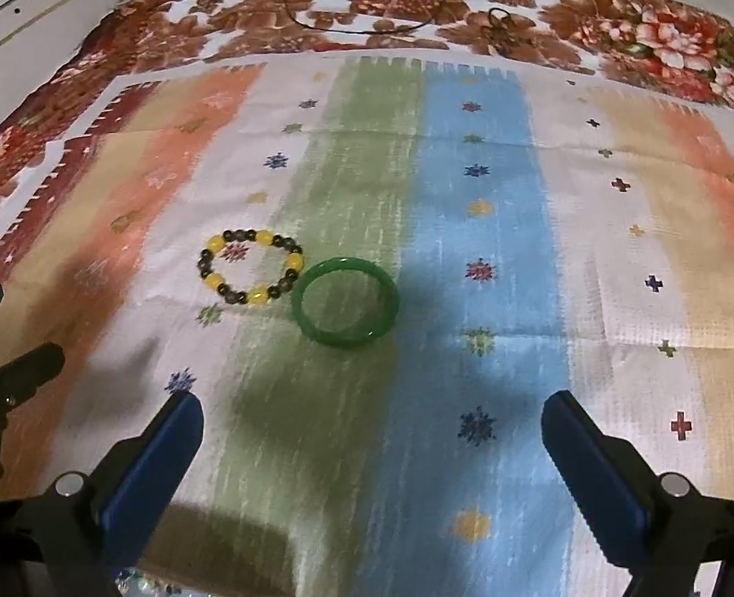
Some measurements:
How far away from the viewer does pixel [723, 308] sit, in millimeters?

About 255 millimeters.

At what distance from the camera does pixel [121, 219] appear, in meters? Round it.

About 0.36 meters.

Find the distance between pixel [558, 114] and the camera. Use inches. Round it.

About 16 inches.

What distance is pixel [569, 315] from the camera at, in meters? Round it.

About 0.27 meters.

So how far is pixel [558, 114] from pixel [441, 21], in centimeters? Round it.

About 32 centimeters.

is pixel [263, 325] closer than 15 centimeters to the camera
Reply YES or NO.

NO.

